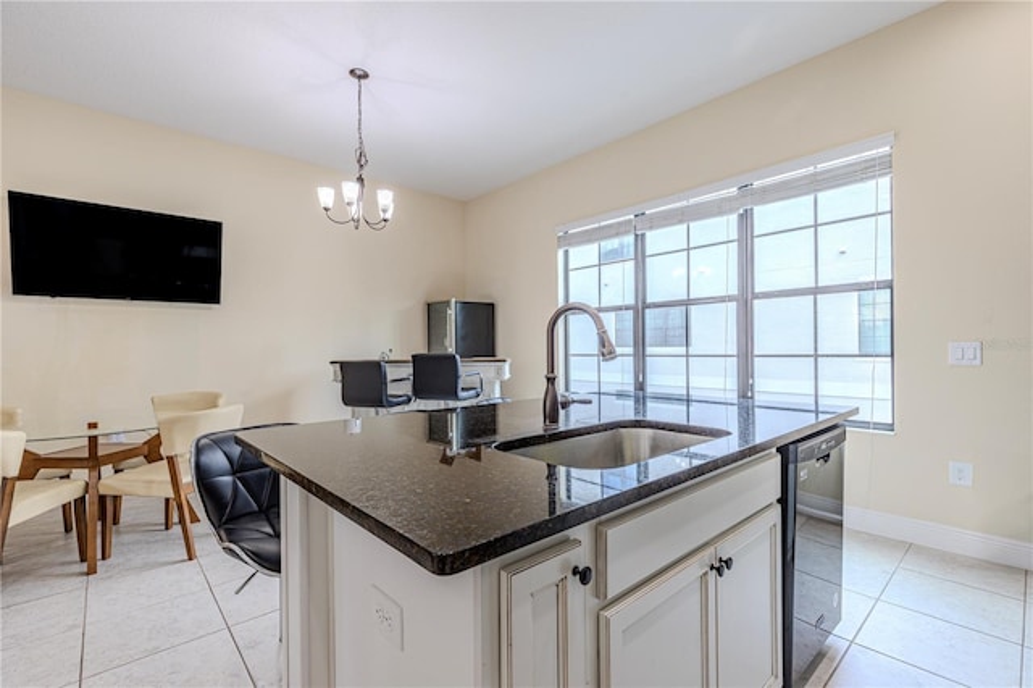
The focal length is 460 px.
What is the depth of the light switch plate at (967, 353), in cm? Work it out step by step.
Edges: (948, 353), (982, 353)
Real span ≈ 17.8 cm
Span in pixels = 982 − 948 = 34 px
Distance from the camera = focal length × real span / span in pixels = 460 × 17.8 / 34 = 240.8 cm
